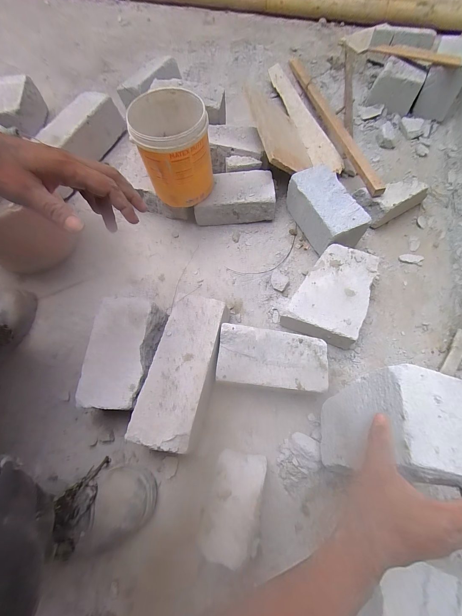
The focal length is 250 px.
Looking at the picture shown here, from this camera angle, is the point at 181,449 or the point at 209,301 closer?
the point at 181,449

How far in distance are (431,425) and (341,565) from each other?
147 mm

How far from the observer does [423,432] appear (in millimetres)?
226

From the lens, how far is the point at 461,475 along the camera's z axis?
0.211 meters

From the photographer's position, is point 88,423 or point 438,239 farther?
point 438,239

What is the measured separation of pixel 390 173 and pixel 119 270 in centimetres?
82.8

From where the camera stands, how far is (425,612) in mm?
296

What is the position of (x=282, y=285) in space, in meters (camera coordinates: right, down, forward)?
(0.121, -0.051, 0.570)

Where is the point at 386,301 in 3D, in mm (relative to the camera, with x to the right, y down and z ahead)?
(362, -15, 563)

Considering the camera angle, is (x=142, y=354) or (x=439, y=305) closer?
(x=142, y=354)

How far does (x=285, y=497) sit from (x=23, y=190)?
549mm

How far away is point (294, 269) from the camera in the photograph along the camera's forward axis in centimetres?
60.6

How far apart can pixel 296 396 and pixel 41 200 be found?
476mm

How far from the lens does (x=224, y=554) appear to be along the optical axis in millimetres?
314

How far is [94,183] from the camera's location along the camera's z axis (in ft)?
0.863

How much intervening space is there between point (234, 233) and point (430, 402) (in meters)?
0.540

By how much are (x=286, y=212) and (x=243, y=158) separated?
17.6cm

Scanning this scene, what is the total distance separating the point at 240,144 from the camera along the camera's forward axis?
64.4 centimetres

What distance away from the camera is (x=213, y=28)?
105.7 cm

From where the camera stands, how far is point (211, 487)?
355 mm

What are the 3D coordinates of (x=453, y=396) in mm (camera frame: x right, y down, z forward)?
(229, 91, 247)

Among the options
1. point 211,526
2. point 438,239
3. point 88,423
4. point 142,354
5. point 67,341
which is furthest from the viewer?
point 438,239

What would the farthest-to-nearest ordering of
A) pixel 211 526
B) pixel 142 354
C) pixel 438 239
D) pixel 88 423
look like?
1. pixel 438 239
2. pixel 88 423
3. pixel 142 354
4. pixel 211 526
